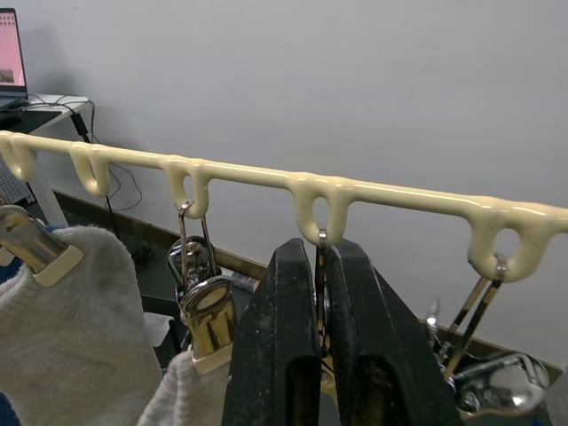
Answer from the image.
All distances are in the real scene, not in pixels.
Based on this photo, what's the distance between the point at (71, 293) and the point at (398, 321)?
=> 0.147 m or so.
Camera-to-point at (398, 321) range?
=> Somewhere near 0.066 m.
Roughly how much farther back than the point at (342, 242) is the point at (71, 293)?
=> by 0.065 m
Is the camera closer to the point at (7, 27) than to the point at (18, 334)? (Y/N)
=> N.
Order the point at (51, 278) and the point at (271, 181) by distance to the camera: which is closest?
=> That's the point at (271, 181).
